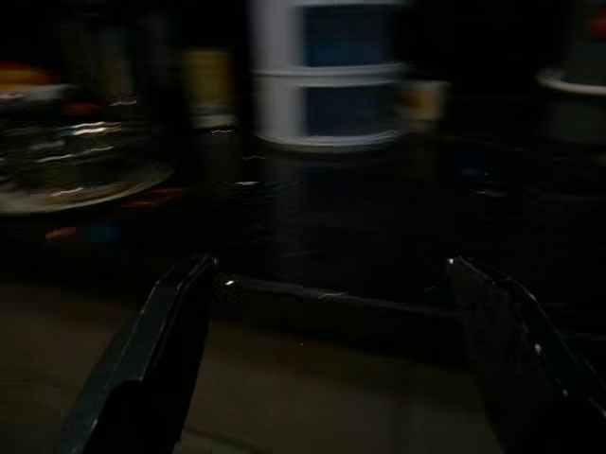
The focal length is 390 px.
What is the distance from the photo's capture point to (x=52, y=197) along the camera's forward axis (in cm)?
41.0

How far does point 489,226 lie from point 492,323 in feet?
0.93

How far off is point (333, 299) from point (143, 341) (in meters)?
0.19

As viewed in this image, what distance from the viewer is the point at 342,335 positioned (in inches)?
10.24

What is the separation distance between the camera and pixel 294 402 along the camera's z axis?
34.9cm

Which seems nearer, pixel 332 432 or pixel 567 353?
pixel 567 353

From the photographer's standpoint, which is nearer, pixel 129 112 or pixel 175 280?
pixel 175 280

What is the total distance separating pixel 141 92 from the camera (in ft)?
2.10

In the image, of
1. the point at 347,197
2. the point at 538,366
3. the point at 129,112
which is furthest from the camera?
the point at 129,112

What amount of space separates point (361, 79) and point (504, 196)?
9.93 inches

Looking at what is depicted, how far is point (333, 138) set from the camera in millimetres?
578

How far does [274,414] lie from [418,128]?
51.2 centimetres

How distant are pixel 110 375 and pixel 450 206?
0.36 metres

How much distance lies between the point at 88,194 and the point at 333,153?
1.076ft

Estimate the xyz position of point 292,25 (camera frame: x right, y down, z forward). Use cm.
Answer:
(-1.9, -26.9, 51.8)

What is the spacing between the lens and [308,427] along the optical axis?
1.180 ft

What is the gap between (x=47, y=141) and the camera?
479 mm

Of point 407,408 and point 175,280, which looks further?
point 407,408

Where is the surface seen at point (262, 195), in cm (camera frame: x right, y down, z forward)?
(-4.9, -3.2, 43.0)

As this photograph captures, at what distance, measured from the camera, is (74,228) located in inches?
14.65

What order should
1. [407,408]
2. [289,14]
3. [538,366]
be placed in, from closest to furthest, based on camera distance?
[538,366], [407,408], [289,14]

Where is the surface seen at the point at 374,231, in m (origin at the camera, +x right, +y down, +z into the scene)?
(0.060, 0.007, 0.339)

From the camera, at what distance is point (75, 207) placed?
40.4 cm
